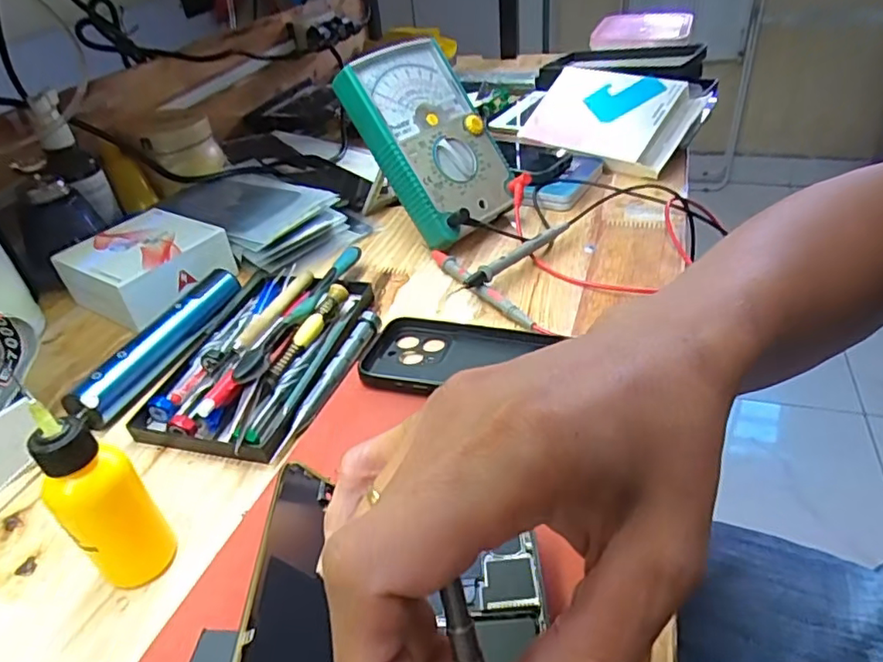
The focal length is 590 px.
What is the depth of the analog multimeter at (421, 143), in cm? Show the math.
Opposite edges: (376, 50), (480, 221)
Real span: about 17.1 cm
Span in the image = sqrt((480 - 376)^2 + (221 - 50)^2) = 200 px
Distance from the camera = focal length * real span / span in the image = 590 * 17.1 / 200 = 50.4 cm
